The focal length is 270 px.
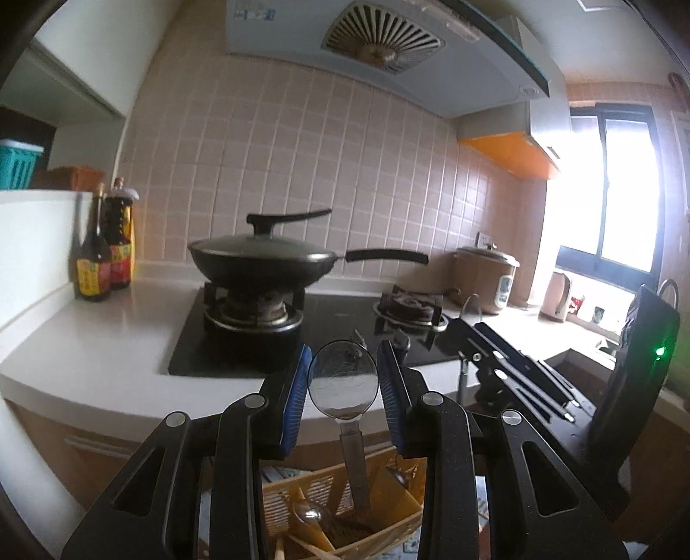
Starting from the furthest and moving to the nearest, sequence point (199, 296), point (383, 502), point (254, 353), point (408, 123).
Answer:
point (408, 123) > point (199, 296) > point (254, 353) > point (383, 502)

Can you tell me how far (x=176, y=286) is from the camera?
0.623 meters

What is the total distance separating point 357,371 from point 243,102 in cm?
84.7

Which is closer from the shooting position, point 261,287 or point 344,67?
point 261,287

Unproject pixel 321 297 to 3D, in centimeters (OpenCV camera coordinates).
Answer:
(-6.8, 3.2, 77.5)

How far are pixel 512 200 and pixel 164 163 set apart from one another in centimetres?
156.0

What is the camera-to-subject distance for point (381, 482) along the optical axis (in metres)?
0.201

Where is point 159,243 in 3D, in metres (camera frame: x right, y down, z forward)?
(-0.560, -0.130, 0.652)

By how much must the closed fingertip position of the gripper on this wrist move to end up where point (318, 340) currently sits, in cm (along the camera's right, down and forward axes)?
(-5.0, 6.8, 36.5)

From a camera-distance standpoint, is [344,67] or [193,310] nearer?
[193,310]

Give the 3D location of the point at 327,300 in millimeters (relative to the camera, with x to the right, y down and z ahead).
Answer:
(-49, 41, 741)

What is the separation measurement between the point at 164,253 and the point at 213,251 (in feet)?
1.407

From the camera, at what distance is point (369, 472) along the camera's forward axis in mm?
206

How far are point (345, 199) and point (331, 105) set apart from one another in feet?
1.099

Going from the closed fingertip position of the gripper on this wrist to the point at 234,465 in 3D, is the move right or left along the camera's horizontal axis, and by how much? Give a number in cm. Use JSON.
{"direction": "left", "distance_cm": 2.7}

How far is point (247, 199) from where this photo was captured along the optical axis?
0.728 metres

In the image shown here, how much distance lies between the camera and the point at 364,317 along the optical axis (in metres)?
0.666

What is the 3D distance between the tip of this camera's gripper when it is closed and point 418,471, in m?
0.186

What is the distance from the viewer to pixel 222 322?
1.539ft

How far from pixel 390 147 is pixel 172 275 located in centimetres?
83.9

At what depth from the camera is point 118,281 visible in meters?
0.495

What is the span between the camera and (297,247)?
1.543ft

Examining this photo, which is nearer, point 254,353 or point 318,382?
point 318,382

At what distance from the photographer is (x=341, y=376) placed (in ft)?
0.404

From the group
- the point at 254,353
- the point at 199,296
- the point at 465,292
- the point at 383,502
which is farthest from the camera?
the point at 465,292

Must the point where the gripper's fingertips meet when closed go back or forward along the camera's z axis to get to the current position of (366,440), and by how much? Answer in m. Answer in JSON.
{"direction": "forward", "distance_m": 0.216}

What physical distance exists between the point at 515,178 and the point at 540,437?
153.4cm
